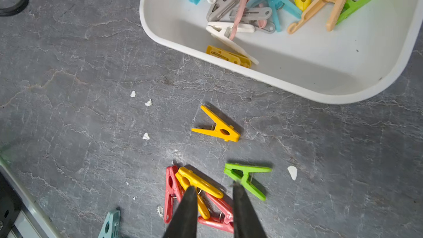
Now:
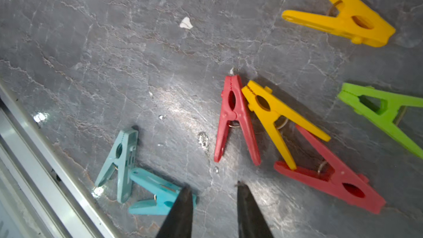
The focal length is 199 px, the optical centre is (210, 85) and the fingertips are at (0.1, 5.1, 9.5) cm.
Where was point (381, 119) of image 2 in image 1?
[241, 181]
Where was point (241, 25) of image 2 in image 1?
[175, 135]
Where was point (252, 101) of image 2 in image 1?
[181, 180]
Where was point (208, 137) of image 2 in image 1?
[162, 207]
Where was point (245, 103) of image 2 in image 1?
[177, 182]
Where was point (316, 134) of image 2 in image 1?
[214, 195]
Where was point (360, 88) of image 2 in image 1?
[231, 165]
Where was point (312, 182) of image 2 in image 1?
[215, 225]
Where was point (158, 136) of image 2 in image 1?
[133, 212]
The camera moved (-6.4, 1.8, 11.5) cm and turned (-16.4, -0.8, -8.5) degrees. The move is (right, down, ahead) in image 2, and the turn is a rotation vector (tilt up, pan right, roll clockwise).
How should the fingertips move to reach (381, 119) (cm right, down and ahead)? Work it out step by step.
Match in image 1: (241, 181)
Lens distortion: small
Corrected for the turn = (241, 181) rotated by (16.4, 0.8, 8.5) degrees = (232, 121)
Disparity in x = 232 - 381 = -149 px
Pixels from centre = 232 - 210 = 22 px
Depth = (focal length · move right - pixels from centre · move ahead) / disparity = (199 · (-6.4) - 22 · 11.5) / (-149) = (-1273.6 - 253) / (-149) = -1526.6 / (-149) = 10.2 cm
Right of the camera = (x - centre x) · depth / focal length = (381 - 210) · 10.2 / 199 = 8.8 cm
Down from the camera = (y - centre y) · depth / focal length = (119 - 85) · 10.2 / 199 = 1.7 cm
From the fingertips = (right, down, depth) - fingertips = (8.8, 1.7, 10.2) - (0.1, 5.1, 9.5) = (8.7, -3.4, 0.7) cm
Is that point where the fingertips would close? no
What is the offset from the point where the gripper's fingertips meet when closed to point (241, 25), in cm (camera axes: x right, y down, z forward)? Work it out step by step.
Match in image 1: (175, 135)
Lens distortion: small
Corrected for the turn = (175, 135) rotated by (16.4, 0.8, 8.5) degrees = (176, 72)
Disparity in x = 176 - 241 = -65 px
Pixels from centre = 176 - 210 = -34 px
Depth = (focal length · move right - pixels from centre · move ahead) / disparity = (199 · (-6.4) - (-34) · 11.5) / (-65) = (-1273.6 - (-391)) / (-65) = -882.6 / (-65) = 13.6 cm
Right of the camera ≈ 2.1 cm
Down from the camera ≈ -3.8 cm
From the fingertips = (right, down, depth) - fingertips = (2.1, -3.8, 13.6) - (0.1, 5.1, 9.5) = (2.0, -8.9, 4.1) cm
Is that point where the fingertips would close? no
